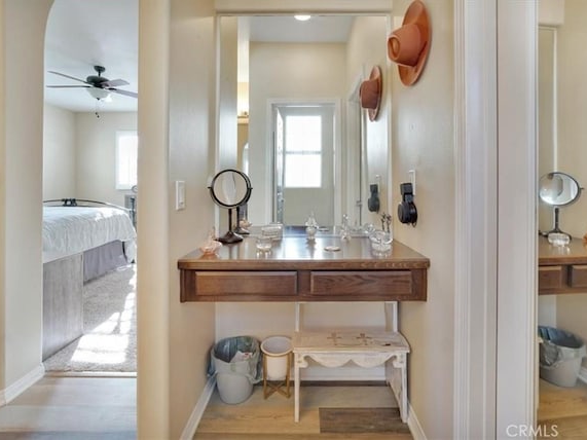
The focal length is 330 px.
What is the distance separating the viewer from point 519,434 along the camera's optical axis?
1.05 meters

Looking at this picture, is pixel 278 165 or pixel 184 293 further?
pixel 278 165

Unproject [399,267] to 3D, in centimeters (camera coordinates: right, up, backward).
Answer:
(45, -20, -137)

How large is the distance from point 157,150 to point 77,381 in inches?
63.5

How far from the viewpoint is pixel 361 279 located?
1.38 meters

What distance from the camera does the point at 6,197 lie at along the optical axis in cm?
183

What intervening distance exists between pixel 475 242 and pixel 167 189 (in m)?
1.13

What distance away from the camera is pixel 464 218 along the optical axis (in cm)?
107

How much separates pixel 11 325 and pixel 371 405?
2.03 metres

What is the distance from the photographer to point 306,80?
80.8 inches

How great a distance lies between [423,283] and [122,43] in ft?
13.1

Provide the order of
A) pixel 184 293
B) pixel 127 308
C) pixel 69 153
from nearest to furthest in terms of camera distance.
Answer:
pixel 184 293 → pixel 127 308 → pixel 69 153

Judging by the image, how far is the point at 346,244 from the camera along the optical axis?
183cm

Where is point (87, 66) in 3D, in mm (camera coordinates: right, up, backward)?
(-2722, 2038, -4451)

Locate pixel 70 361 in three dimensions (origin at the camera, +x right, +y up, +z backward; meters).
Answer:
(-1.47, -0.94, -2.22)

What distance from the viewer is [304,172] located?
83.0 inches

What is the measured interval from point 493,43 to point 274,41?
4.49ft

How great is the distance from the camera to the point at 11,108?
1862 mm

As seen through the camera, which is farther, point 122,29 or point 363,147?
point 122,29

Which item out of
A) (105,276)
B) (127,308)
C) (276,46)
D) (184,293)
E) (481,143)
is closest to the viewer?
(481,143)

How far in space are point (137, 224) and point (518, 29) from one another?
149 cm

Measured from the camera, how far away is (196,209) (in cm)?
165
